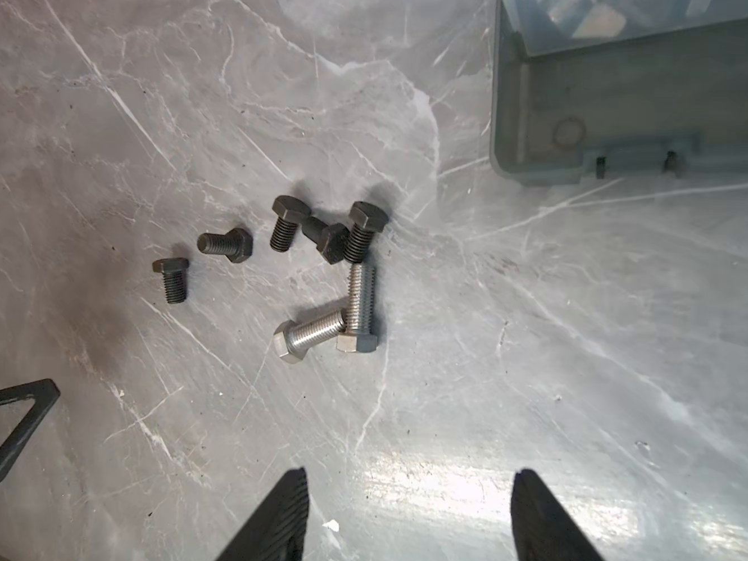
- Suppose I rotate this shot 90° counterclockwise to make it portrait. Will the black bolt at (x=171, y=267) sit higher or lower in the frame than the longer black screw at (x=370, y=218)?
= lower
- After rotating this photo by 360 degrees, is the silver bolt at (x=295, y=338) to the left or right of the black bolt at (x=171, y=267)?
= right
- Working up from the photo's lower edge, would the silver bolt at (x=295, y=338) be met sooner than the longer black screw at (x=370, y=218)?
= yes
